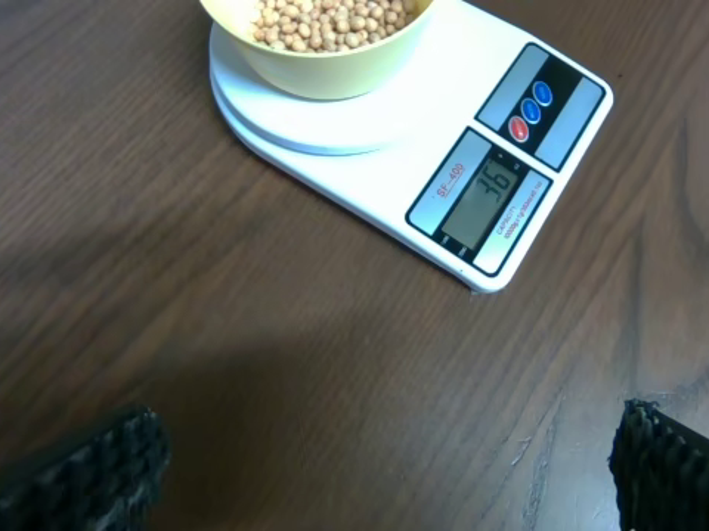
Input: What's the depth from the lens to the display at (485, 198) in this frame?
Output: About 25.0 centimetres.
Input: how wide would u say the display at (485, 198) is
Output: Something like 2.0 centimetres.
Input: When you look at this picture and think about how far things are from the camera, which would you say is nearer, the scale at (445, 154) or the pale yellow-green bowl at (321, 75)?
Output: The pale yellow-green bowl is in front.
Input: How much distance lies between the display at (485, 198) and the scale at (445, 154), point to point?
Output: My estimate is 3.2 centimetres.
